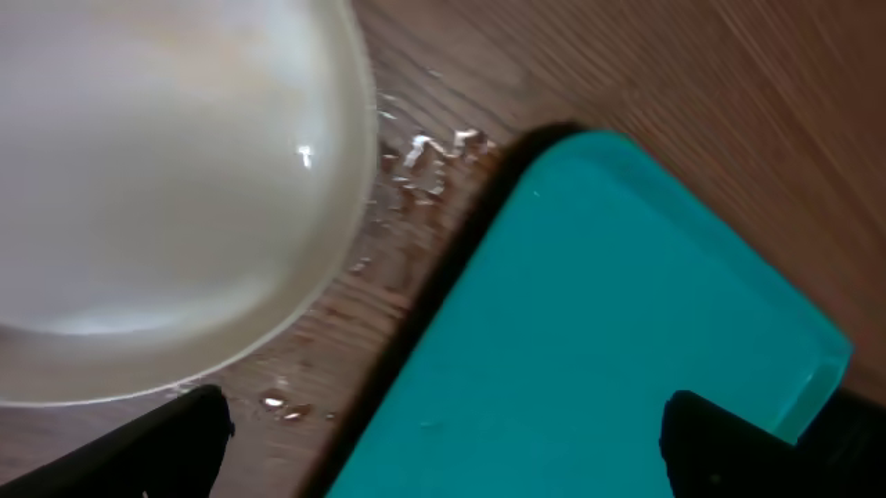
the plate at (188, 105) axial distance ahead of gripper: 4 in
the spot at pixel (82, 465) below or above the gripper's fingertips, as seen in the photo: Below
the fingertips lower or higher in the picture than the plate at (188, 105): Lower
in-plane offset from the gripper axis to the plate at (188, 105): Left: 4 in, up: 2 in
